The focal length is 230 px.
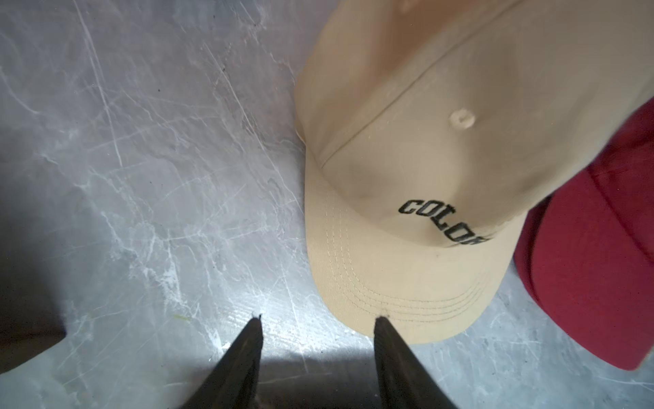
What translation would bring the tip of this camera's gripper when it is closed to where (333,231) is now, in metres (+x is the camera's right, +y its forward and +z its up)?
(0.010, 0.081, 0.028)

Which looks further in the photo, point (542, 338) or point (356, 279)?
point (542, 338)

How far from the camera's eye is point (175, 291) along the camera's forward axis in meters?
0.183

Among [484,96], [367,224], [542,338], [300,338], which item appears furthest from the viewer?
[542,338]

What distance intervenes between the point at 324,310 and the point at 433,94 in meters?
0.172

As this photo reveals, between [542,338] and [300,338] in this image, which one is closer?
[300,338]

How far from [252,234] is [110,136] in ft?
0.418

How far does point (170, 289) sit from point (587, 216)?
13.31 inches

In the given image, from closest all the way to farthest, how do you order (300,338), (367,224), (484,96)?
1. (484,96)
2. (367,224)
3. (300,338)

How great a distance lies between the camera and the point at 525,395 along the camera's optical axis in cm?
22.2

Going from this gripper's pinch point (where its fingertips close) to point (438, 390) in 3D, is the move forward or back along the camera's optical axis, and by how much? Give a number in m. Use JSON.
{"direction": "back", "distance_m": 0.034}

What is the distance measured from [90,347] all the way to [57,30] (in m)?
0.226

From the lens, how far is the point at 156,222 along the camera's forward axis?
0.180 m

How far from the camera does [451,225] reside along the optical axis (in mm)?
127

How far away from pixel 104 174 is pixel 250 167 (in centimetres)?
10.9

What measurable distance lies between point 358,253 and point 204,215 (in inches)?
4.90

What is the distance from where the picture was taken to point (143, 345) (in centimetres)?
18.2

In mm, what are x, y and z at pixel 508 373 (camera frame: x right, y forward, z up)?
(180, 219, -155)

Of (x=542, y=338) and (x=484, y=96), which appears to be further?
(x=542, y=338)

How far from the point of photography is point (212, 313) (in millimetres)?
187

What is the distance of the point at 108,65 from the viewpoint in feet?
0.566

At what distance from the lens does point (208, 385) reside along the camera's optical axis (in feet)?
0.200

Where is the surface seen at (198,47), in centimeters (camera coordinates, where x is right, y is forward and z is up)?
(-9.5, 17.9, 11.2)

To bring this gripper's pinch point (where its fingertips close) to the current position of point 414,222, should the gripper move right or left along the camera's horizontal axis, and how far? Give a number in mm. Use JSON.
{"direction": "right", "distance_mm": 58}

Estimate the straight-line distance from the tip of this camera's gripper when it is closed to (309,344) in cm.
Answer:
12.1

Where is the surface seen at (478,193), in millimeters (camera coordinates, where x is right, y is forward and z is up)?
(73, 105, 3)

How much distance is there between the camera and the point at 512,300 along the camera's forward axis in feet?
0.711
